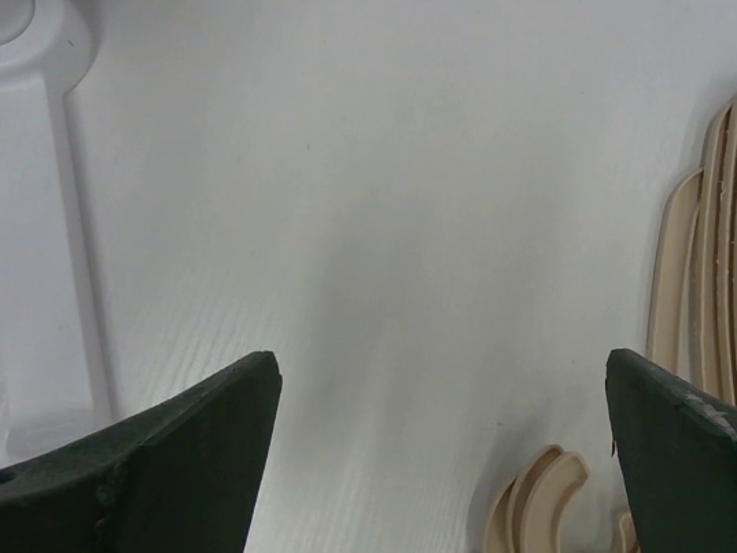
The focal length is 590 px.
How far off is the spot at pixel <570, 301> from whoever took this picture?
Looks like 280 millimeters.

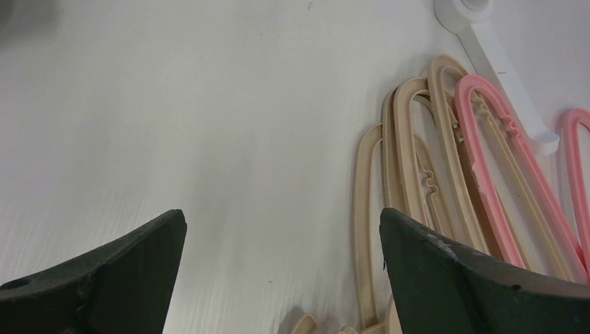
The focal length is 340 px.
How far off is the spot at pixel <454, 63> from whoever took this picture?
Looks like 365 millimeters.

